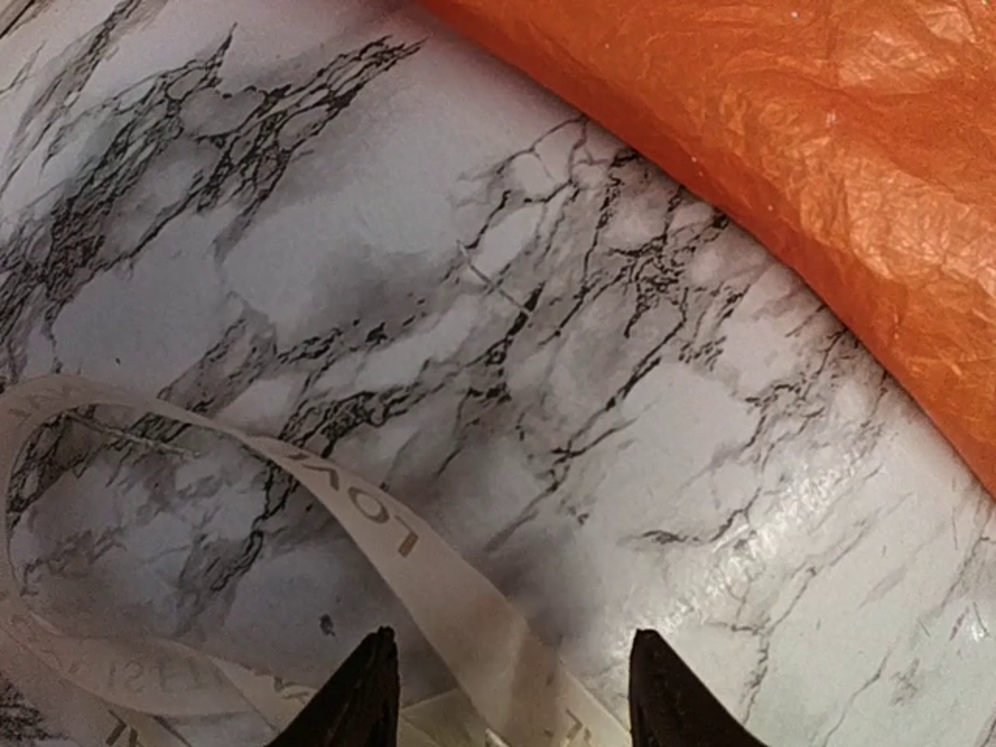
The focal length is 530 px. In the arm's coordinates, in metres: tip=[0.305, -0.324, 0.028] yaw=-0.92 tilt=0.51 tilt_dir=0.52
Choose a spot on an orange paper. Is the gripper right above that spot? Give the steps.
Orange paper: at (828, 120)
Spot straight below the gripper: (509, 640)
Gap right in the picture: about 0.068 m
Gap up in the picture: about 0.108 m
Picture right, in the arm's axes = (cos(yaw), sin(yaw)) = (cos(-0.92), sin(-0.92)) = (0.606, -0.796)
Picture up, in the arm's axes = (-sin(yaw), cos(yaw)) = (0.796, 0.606)
Move = gap right * picture right + gap up * picture up = 0.068 * (0.606, -0.796) + 0.108 * (0.796, 0.606) = (0.127, 0.011) m
New position = tip + move = (0.305, -0.324) + (0.127, 0.011) = (0.432, -0.313) m
Length of the move = sqrt(0.127^2 + 0.011^2) = 0.127 m
Lined up (within 0.02 m)? 0.127 >= 0.02, so no
